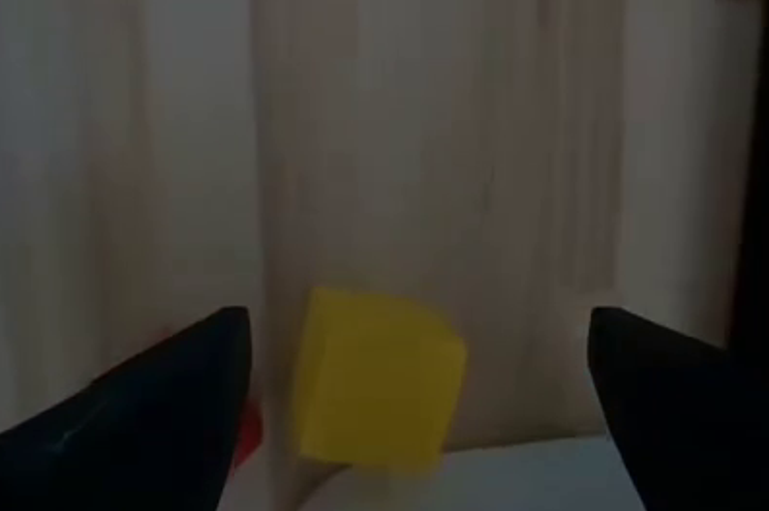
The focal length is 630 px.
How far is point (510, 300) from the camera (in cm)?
16.6
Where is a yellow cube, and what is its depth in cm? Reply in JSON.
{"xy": [382, 357], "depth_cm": 13.1}
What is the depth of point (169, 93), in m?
0.14
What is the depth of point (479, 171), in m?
0.16
